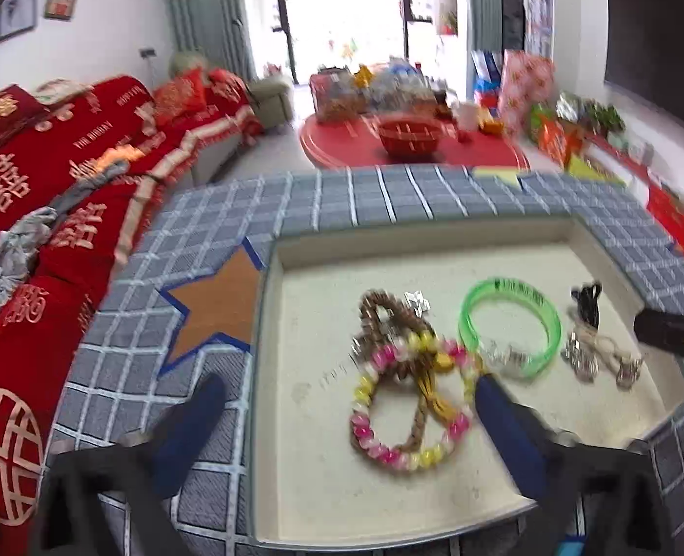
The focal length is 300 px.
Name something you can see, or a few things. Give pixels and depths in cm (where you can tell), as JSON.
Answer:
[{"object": "tray", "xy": [269, 394], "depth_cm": 16.0}, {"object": "brown coil hair tie", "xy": [390, 306]}]

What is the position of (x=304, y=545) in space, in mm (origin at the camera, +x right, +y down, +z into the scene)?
(-17, 115, 92)

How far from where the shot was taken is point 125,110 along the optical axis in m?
1.281

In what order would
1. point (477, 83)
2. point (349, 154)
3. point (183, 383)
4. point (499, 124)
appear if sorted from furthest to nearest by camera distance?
point (477, 83) > point (499, 124) > point (349, 154) > point (183, 383)

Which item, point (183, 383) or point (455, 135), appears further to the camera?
point (455, 135)

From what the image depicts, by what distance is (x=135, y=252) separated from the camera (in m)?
0.304

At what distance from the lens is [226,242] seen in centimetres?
29.5

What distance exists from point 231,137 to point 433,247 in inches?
72.97

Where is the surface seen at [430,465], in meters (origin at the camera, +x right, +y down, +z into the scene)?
(0.046, 0.097, 0.130)

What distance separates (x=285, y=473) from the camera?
0.135 m

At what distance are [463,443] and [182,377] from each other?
18.7cm

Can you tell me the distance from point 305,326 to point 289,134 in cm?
241.8

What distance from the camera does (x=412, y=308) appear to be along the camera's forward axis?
0.205 m

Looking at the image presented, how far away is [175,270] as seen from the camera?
0.272 m

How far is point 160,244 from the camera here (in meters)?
0.309

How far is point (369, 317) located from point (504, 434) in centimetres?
10.6

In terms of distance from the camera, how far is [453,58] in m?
2.854

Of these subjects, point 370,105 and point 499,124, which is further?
point 370,105
